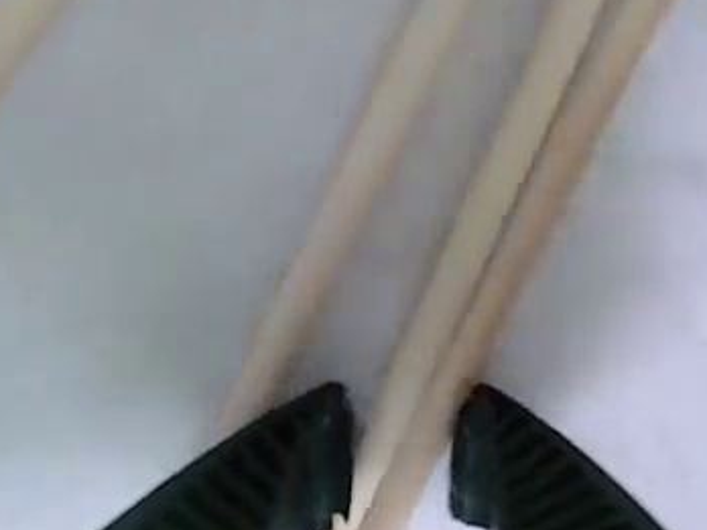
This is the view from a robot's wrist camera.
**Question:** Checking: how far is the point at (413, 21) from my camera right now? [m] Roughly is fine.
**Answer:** 0.12 metres.

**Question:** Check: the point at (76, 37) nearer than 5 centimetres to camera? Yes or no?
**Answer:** No.

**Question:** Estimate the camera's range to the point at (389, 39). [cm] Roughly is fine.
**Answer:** 12 centimetres.

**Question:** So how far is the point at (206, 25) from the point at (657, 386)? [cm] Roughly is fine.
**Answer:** 8 centimetres.

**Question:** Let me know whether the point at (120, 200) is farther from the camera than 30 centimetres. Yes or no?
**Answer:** No.

